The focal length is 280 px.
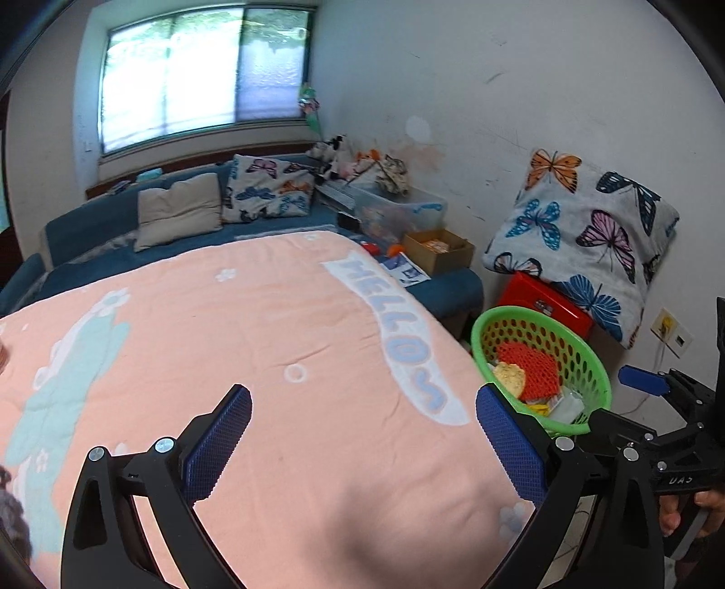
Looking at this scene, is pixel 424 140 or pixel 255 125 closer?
pixel 424 140

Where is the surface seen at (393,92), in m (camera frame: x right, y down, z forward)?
(0.184, -1.266, 1.272)

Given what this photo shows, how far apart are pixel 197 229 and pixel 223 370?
1500 mm

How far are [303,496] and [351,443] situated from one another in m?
0.070

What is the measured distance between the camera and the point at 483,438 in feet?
0.820

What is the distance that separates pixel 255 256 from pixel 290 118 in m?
2.458

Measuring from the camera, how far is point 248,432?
240mm

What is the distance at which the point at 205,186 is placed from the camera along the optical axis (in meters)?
1.467

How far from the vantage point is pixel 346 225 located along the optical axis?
145.5 centimetres

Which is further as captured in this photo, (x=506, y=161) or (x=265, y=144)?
(x=265, y=144)

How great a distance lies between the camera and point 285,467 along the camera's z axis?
216 millimetres

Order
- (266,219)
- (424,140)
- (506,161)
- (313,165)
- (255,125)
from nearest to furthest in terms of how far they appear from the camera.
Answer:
(506,161) → (424,140) → (266,219) → (313,165) → (255,125)

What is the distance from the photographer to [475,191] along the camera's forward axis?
1.079 m

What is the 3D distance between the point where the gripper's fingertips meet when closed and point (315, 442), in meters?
0.151

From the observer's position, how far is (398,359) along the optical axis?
33.9 cm

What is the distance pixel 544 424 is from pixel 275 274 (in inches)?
18.61

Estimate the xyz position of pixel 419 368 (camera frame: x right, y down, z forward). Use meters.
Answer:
(0.071, 0.073, 0.330)

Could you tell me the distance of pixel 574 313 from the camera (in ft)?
1.848

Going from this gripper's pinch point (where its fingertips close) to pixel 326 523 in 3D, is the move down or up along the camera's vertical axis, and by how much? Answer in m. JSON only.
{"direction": "down", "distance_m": 0.140}

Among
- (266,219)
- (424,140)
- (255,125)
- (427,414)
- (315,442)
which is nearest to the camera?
(315,442)

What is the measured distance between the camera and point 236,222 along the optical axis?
5.131 feet

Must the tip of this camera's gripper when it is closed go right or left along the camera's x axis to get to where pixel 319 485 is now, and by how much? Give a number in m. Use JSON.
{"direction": "left", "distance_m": 0.036}

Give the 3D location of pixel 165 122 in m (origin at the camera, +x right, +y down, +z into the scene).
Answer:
(-1.751, -1.660, 1.591)

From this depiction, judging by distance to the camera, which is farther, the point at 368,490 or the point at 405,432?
the point at 405,432

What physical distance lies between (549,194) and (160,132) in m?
2.840

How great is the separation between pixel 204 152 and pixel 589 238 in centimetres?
266.0

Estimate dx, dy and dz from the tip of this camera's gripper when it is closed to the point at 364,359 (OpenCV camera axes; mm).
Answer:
(4, 28, 205)
